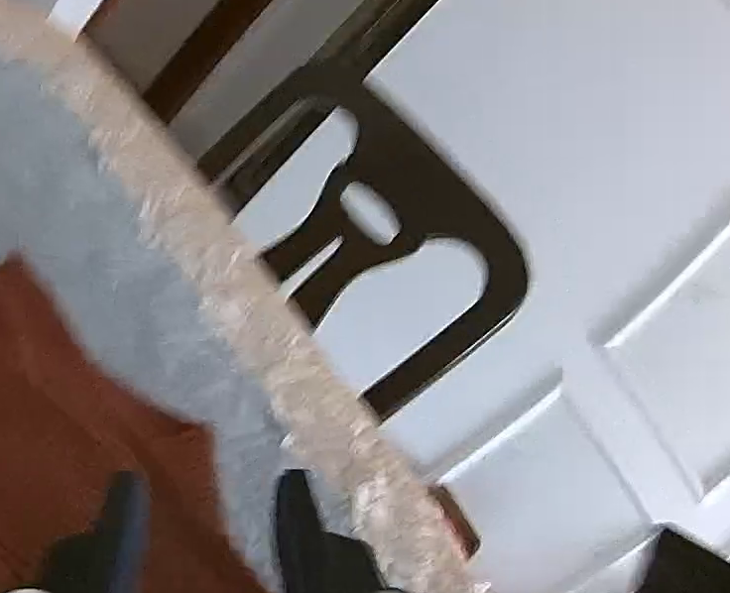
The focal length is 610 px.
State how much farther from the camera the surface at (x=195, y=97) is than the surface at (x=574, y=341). about 5.3ft
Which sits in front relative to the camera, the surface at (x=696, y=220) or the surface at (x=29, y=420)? the surface at (x=29, y=420)
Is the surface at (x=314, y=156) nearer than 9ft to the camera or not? yes
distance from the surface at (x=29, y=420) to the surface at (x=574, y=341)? about 4.5ft
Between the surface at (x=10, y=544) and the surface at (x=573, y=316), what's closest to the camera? the surface at (x=10, y=544)
